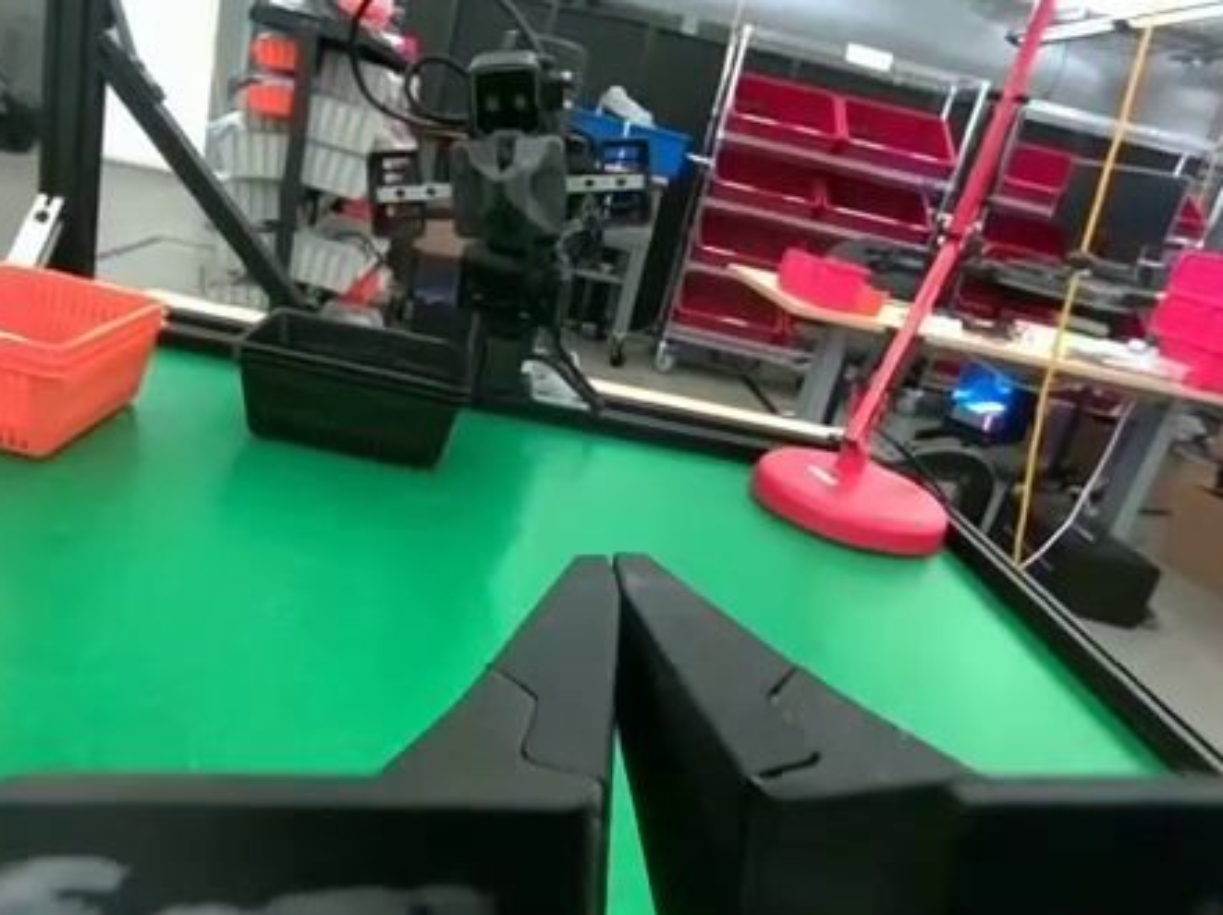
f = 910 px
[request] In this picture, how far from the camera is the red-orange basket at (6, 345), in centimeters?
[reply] 44.9 centimeters
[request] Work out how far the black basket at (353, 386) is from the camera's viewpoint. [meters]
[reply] 0.563 meters
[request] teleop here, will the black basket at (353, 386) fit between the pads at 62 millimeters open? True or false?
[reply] false
